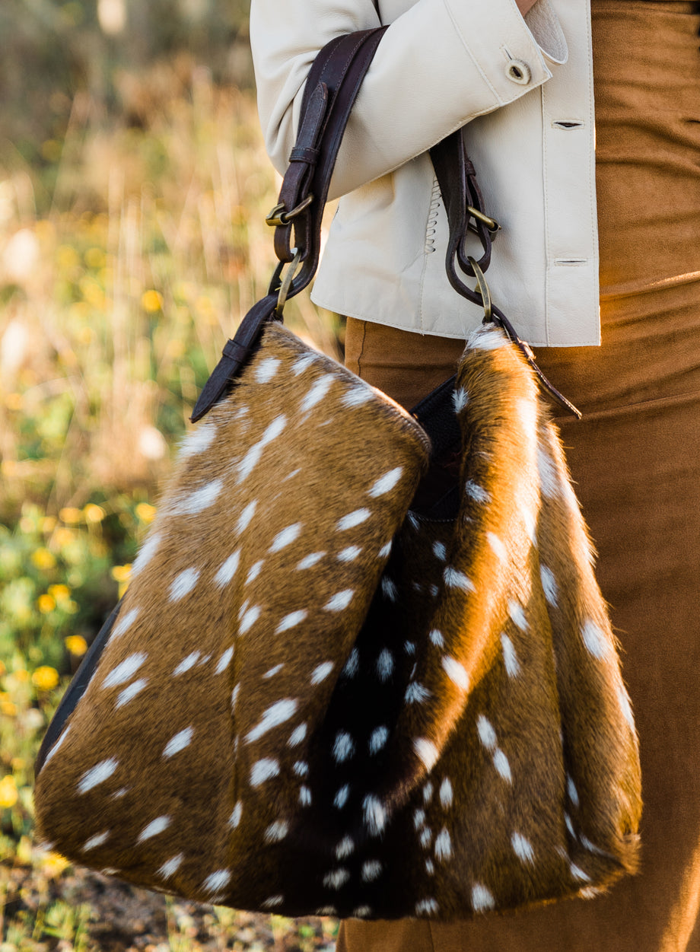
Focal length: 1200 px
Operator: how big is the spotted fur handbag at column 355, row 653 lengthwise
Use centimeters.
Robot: 56.1 centimeters
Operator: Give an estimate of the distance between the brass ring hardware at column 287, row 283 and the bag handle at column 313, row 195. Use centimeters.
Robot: 6.4 centimeters
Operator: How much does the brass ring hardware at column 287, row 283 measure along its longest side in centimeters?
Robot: 4.8 centimeters
